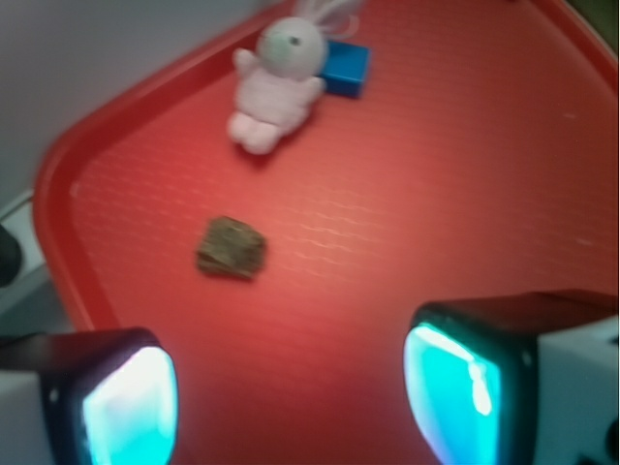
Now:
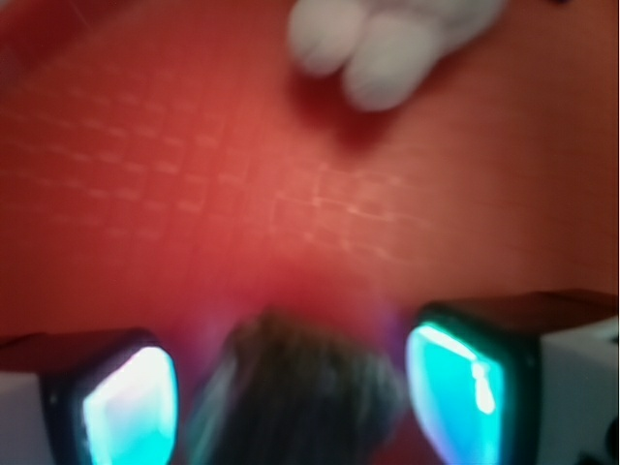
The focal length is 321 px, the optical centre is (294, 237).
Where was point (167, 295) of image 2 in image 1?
[178, 229]
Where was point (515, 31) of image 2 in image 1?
[327, 118]
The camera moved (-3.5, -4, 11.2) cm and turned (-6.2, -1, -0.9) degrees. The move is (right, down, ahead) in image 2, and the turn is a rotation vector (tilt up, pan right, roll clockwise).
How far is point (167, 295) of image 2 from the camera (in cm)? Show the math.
Same point in image 1: (178, 229)
Lens distortion: small
With the camera's turn undone = (178, 229) rotated by (6.2, 1, 0.9) degrees = (184, 192)
Disparity in y = 192 − 295 = -103 px
Pixels from centre = 192 − 237 = -45 px
Depth = (focal length × move down − pixels from centre × move ahead) ÷ disparity = (321 × (-4) − (-45) × 11.2) ÷ (-103) = (-1284 − (-504)) ÷ (-103) = -780 ÷ (-103) = 7.6 cm
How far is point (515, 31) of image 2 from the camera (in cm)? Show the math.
Same point in image 1: (327, 118)
Lens distortion: too large to triangulate
Depth by eye ≈ 8.0 cm
